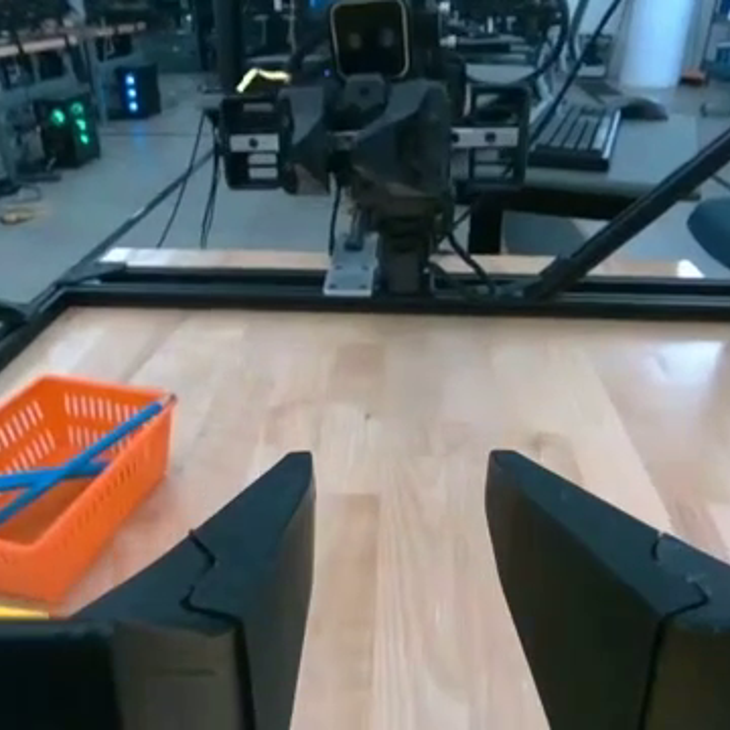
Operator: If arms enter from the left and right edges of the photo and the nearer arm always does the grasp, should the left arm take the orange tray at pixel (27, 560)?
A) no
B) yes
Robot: B
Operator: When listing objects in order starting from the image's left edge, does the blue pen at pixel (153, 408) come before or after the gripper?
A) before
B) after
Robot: A
